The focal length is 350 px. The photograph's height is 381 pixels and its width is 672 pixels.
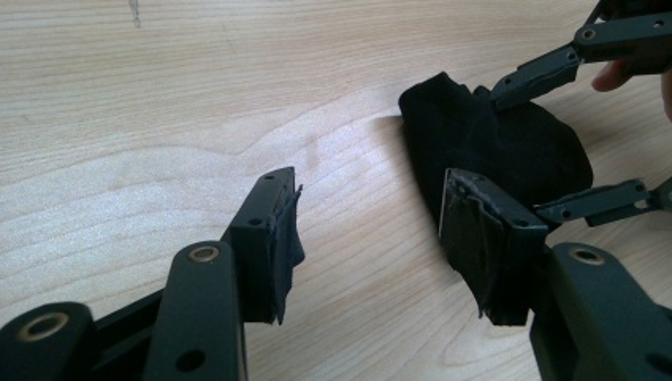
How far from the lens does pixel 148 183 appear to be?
5.15 inches

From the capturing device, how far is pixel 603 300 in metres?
0.06

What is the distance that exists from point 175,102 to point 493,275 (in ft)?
0.44

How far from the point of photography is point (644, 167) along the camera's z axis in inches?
9.18

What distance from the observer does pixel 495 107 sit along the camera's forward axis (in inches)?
6.81

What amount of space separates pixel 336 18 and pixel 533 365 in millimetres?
200

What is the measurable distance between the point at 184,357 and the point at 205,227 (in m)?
0.09

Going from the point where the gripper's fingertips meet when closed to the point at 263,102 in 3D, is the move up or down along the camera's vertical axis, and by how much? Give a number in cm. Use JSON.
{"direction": "up", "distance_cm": 3.5}

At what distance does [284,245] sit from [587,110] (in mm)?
240

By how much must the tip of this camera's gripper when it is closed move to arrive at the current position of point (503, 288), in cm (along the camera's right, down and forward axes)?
(3.2, 2.6, -3.3)

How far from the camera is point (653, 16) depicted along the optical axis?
14.2cm

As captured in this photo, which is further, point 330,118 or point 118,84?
point 330,118

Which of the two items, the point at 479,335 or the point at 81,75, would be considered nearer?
the point at 81,75

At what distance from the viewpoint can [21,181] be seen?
0.386 feet

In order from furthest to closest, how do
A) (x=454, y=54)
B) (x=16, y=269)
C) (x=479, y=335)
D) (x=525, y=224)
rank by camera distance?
(x=454, y=54) → (x=479, y=335) → (x=16, y=269) → (x=525, y=224)

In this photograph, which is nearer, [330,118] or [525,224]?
[525,224]

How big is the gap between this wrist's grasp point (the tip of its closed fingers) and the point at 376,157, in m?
0.06

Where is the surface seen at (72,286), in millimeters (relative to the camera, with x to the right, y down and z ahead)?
(-89, 32, 115)

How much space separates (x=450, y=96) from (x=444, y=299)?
0.317 feet

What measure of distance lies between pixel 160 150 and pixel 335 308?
9.5 cm

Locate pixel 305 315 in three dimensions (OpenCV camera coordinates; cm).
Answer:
(-1.2, 5.0, 13.7)

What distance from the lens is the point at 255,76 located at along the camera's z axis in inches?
6.16

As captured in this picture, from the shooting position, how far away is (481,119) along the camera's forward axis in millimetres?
168

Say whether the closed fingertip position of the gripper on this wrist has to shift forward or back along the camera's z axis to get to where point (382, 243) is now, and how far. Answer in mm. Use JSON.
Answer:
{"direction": "forward", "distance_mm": 48}

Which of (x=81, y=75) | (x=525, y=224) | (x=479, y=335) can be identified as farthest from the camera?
(x=479, y=335)

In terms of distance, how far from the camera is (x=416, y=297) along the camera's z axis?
0.15 meters

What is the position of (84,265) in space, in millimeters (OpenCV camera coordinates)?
(-87, 26, 118)
